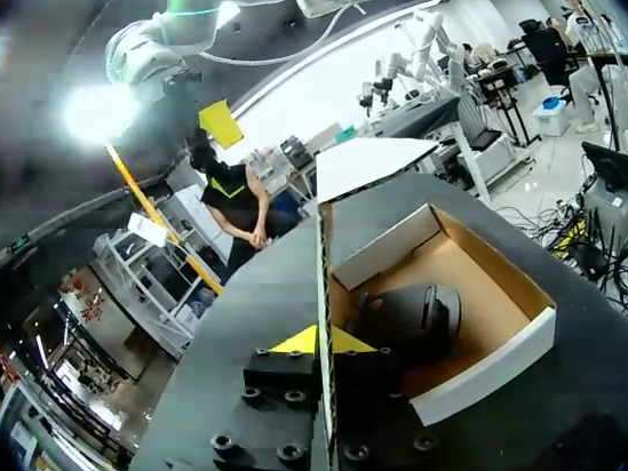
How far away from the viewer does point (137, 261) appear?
258.0 centimetres

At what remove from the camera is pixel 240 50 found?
316.3cm

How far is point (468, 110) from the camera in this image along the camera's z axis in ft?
4.53

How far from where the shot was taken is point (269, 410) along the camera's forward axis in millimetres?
59

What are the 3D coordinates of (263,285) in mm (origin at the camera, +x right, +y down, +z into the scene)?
(-111, 109, 517)

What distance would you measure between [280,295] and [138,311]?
10.699 feet

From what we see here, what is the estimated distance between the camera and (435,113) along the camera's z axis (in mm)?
1092

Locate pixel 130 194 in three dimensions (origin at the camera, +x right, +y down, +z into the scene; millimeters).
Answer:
(-3546, -803, 3648)

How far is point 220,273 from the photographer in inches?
148.39

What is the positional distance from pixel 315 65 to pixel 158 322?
5.06 metres

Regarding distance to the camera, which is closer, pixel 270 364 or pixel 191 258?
pixel 270 364

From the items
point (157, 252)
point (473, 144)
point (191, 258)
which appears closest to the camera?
point (191, 258)

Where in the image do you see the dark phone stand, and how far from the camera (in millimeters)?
[414, 316], 165 millimeters

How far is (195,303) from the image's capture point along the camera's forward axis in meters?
2.94

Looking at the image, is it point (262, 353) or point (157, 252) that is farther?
point (157, 252)

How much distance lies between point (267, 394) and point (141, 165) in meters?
4.95

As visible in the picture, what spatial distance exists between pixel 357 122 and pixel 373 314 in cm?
472.9

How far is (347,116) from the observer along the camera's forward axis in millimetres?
4246
